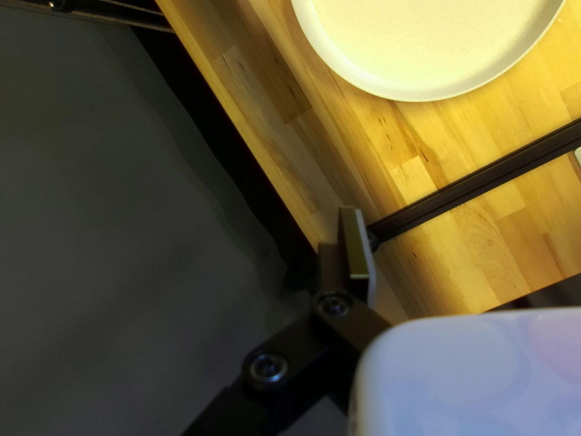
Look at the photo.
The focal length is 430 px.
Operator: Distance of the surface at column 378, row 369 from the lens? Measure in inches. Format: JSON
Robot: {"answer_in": 2.8}
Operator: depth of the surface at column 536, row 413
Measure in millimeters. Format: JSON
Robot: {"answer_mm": 60}
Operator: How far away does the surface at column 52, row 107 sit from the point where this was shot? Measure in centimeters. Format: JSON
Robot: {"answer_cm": 41.4}
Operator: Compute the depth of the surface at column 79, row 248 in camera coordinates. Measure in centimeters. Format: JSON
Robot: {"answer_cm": 36.3}
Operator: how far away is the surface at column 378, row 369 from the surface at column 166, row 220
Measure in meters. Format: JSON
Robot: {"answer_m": 0.432}
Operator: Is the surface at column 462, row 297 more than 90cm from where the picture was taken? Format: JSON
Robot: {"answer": false}
